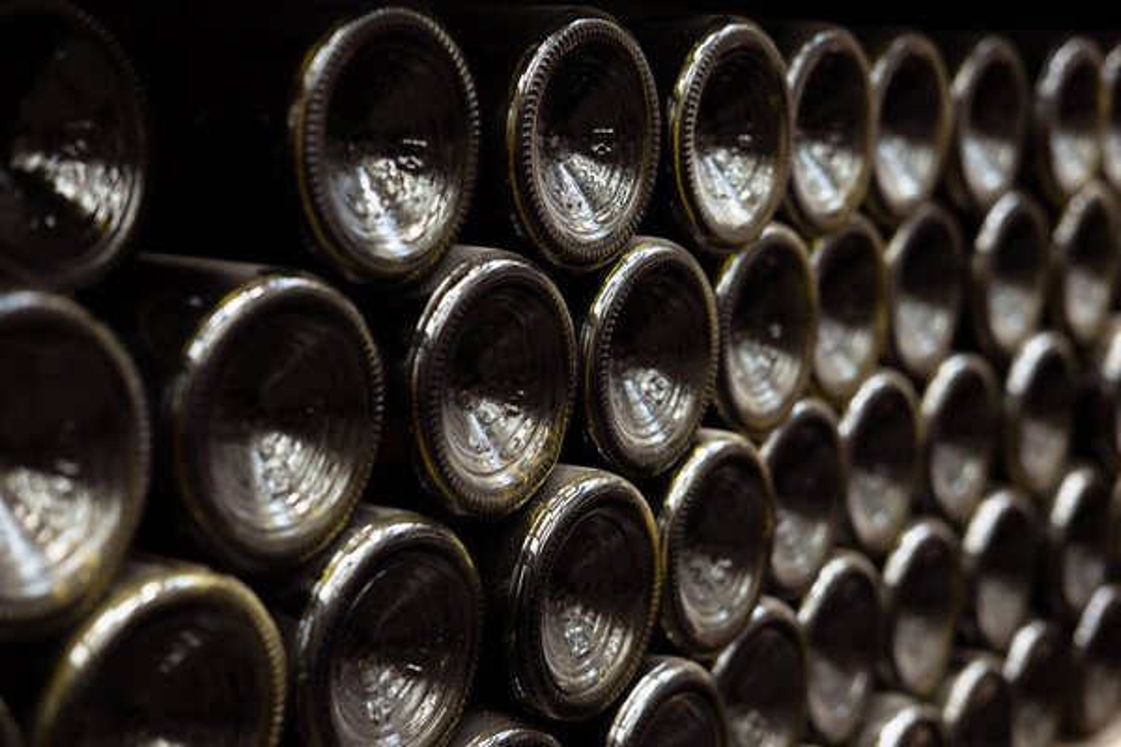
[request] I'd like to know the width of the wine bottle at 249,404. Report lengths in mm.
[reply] ~84 millimetres
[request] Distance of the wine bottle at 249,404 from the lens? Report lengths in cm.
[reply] ~51 centimetres
